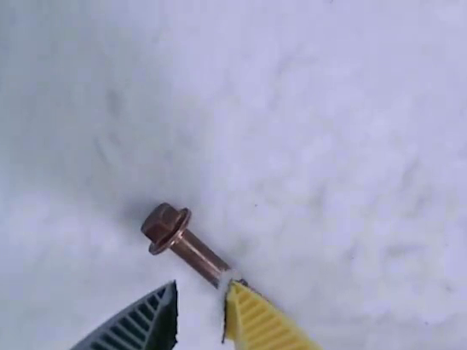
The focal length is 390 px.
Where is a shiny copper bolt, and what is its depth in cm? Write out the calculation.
Pixel: (184, 243)
Opposite edges: (146, 218), (221, 259)
Apparent size = sqrt((221 - 146)**2 + (259 - 218)**2) = 85 px
True size ~ 3.2 cm
Depth = focal length * true size / apparent size = 390 * 3.2 / 85 = 14.7 cm
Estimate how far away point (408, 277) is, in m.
0.15
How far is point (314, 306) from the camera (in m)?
0.16
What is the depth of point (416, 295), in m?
0.16
